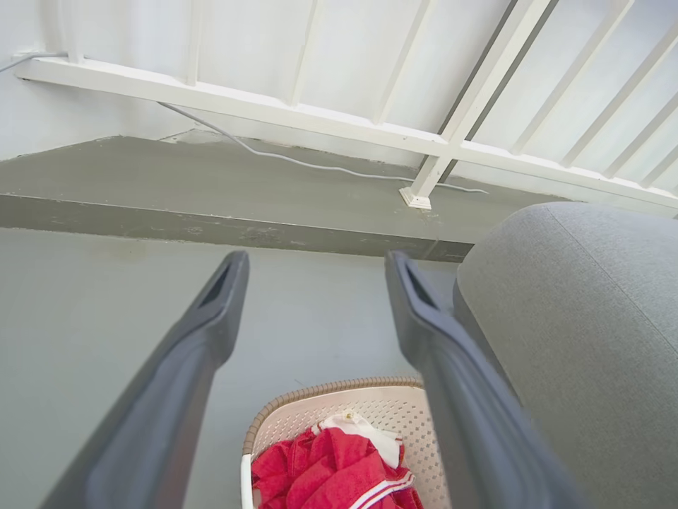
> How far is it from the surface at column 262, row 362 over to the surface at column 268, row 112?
About 18.0 inches.
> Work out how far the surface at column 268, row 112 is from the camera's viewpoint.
About 25.3 inches.
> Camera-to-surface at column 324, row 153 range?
About 37.6 inches.
